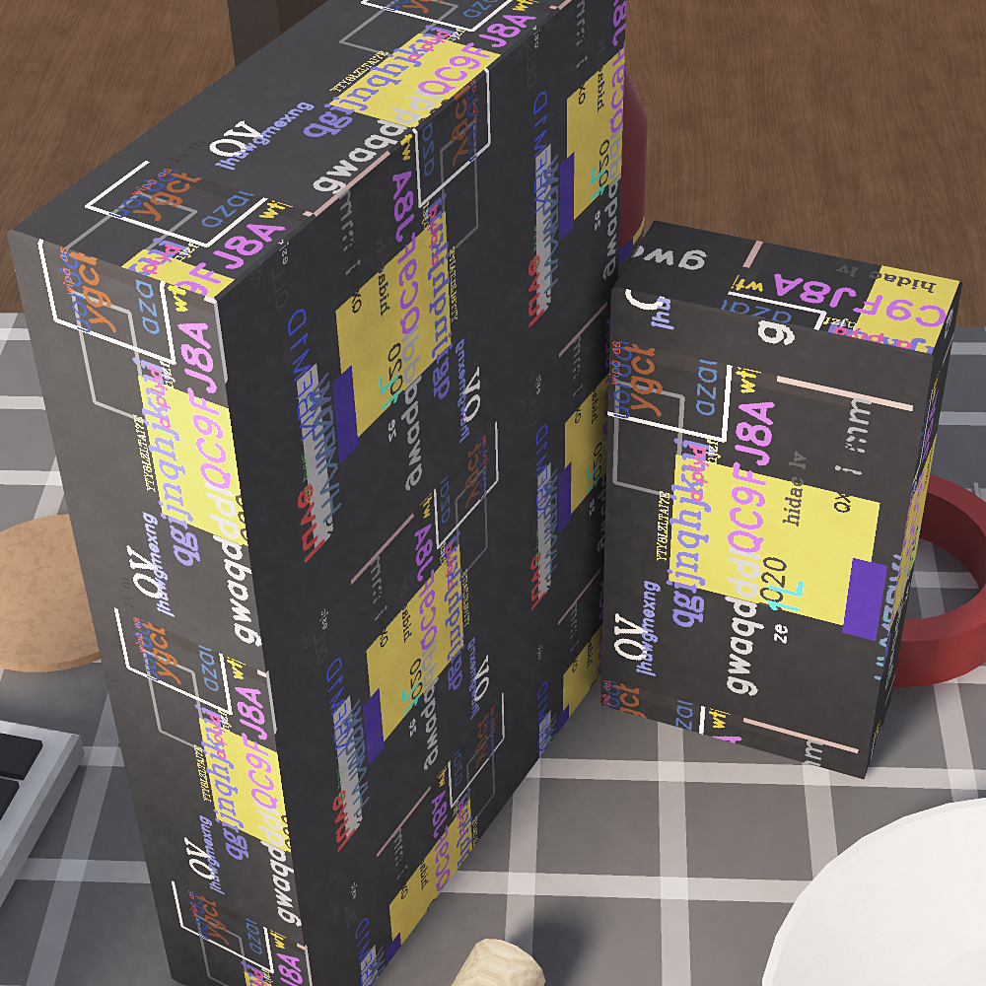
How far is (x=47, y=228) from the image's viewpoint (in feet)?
1.380

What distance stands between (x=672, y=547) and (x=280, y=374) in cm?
22.8

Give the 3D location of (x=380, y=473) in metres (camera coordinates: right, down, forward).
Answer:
(-0.029, -0.005, 0.491)

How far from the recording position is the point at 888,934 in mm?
600

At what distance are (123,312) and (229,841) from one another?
0.180 meters

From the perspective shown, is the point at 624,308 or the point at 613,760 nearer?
the point at 624,308

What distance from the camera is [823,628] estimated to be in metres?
0.624

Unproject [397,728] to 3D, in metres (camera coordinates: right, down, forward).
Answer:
(-0.028, 0.069, 0.554)

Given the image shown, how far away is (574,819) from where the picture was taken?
2.136ft

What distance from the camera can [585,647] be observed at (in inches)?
26.63

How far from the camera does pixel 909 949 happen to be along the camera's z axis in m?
0.599

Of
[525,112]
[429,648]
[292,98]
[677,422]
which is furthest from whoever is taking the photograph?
[677,422]

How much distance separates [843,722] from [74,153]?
6.712ft

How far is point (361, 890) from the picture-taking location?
56.9cm

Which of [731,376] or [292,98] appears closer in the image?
[292,98]

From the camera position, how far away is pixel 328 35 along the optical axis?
0.487 m

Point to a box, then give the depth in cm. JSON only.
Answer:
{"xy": [766, 487], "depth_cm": 59.5}

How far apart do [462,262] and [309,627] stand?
0.103 m
